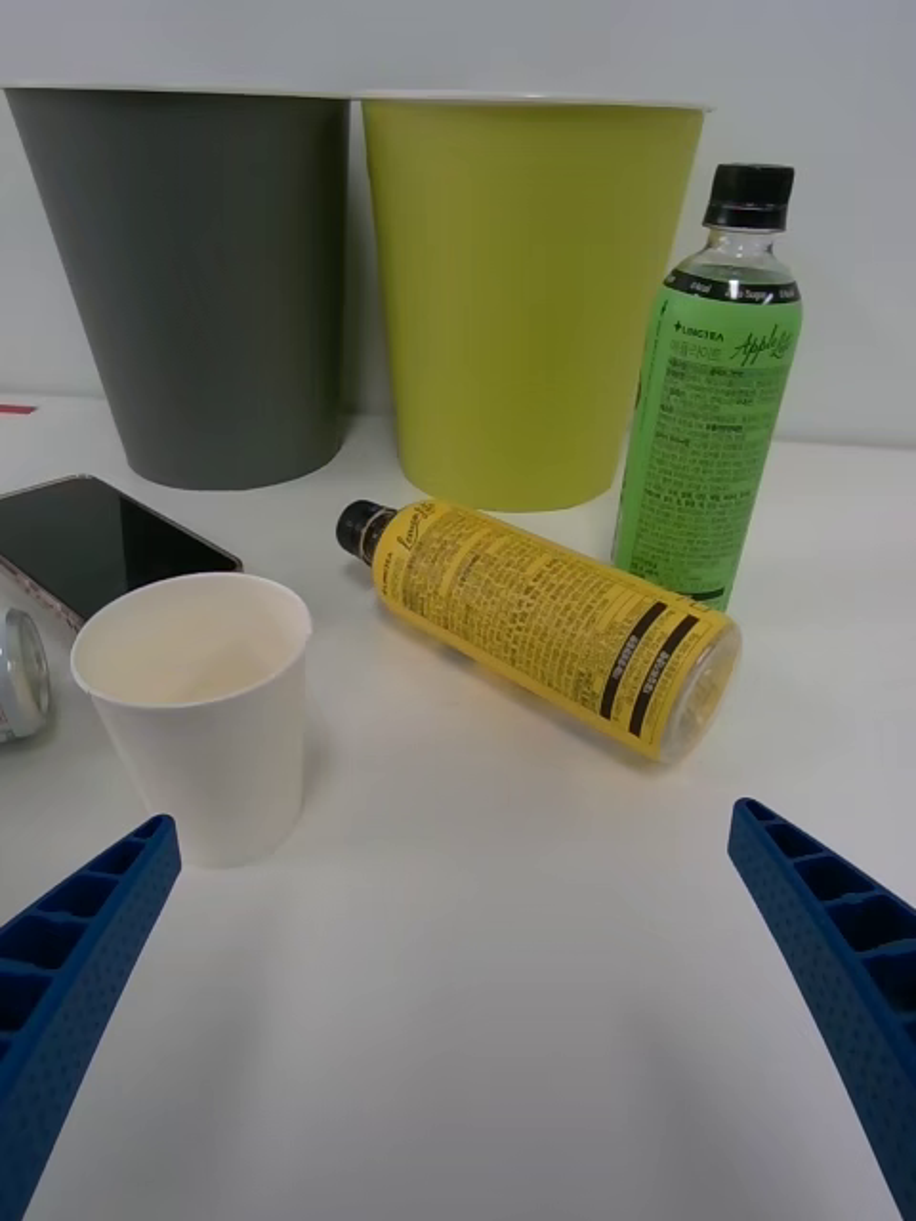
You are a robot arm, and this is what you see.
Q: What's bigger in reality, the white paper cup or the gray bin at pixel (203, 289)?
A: the gray bin
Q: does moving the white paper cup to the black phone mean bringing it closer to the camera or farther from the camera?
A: farther
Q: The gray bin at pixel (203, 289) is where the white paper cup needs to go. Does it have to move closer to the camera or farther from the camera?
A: farther
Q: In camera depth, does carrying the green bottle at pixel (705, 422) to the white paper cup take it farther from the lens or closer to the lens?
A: closer
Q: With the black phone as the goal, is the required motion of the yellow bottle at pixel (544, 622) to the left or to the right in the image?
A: left
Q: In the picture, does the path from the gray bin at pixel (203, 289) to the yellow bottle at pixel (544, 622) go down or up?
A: down
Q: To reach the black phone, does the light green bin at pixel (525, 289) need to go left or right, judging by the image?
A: left
